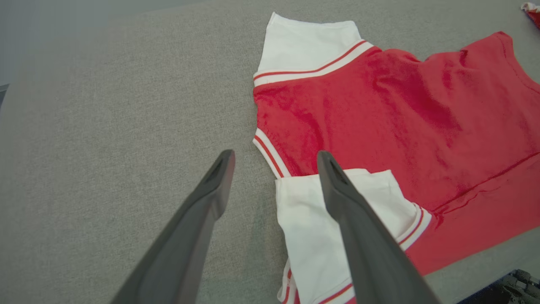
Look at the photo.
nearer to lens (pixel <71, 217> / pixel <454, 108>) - Pixel <71, 217>.
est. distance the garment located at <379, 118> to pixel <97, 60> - 376 mm.
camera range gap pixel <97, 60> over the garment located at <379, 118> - 38 mm.
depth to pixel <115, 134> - 230 mm.
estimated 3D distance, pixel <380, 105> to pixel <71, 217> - 356 mm.
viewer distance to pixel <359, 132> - 231 mm.
